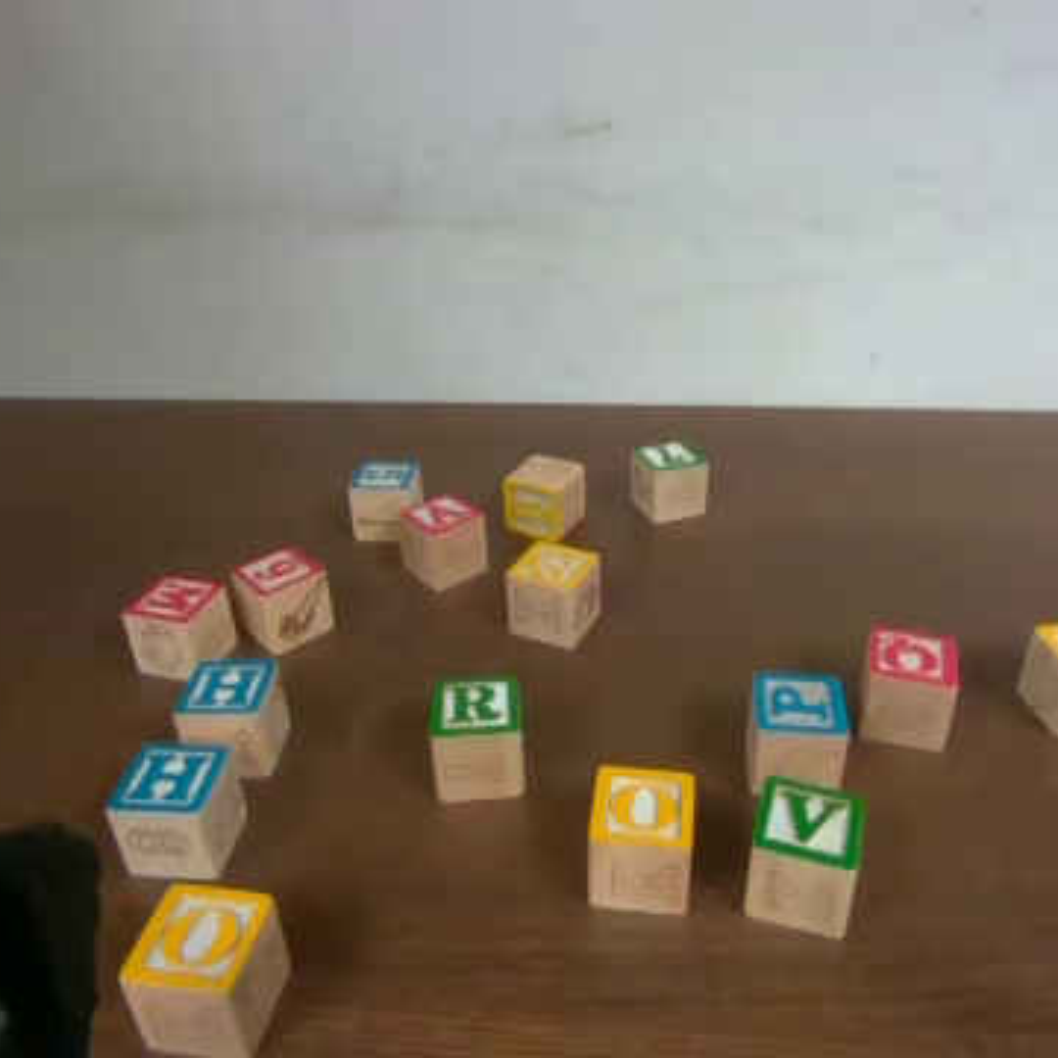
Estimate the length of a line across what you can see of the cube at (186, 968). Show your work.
Physical span ≈ 4.4 cm
Opposite edges: (125, 962), (286, 980)
Apparent span = √((286 - 125)² + (980 - 962)²) = 162 px
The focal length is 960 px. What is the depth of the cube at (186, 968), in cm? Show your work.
Distance from the camera = focal length · physical span / apparent span = 960 · 4.4 / 162 = 26.1 cm
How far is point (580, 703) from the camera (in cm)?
37.3
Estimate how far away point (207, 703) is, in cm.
32.8
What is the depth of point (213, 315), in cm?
62.1
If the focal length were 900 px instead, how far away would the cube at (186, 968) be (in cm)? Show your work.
Distance from the camera = focal length · physical span / apparent span = 900 · 4.4 / 162 = 24.4 cm
